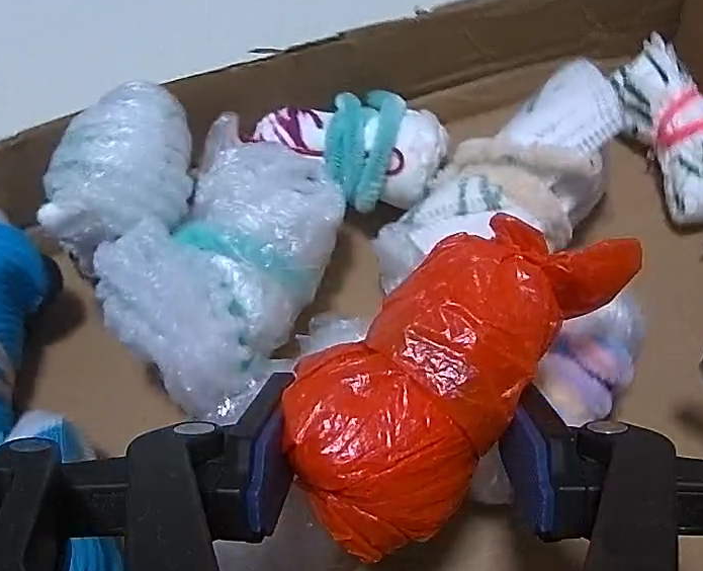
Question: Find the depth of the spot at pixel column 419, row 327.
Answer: 14.6 cm

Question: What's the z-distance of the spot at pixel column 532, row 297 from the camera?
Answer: 15.0 cm

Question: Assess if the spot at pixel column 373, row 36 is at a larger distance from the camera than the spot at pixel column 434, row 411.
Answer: Yes

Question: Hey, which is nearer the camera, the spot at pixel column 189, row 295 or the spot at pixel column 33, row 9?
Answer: The spot at pixel column 189, row 295

